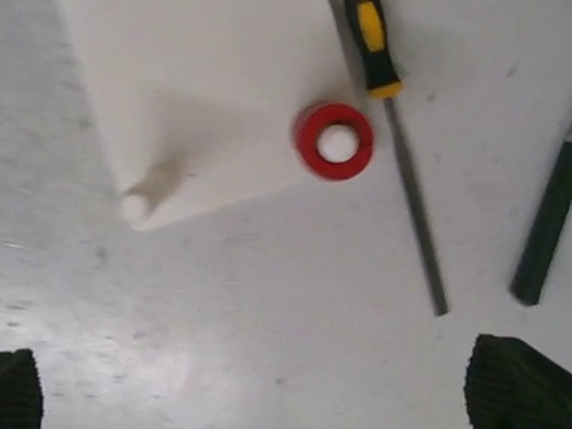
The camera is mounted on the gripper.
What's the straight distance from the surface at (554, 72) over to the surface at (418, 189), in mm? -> ~86 mm
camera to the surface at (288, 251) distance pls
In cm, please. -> ~30 cm
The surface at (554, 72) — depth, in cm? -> ~29 cm
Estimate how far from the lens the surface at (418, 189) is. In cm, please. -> ~29 cm
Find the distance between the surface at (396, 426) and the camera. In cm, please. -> ~32 cm
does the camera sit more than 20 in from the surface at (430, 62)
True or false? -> false
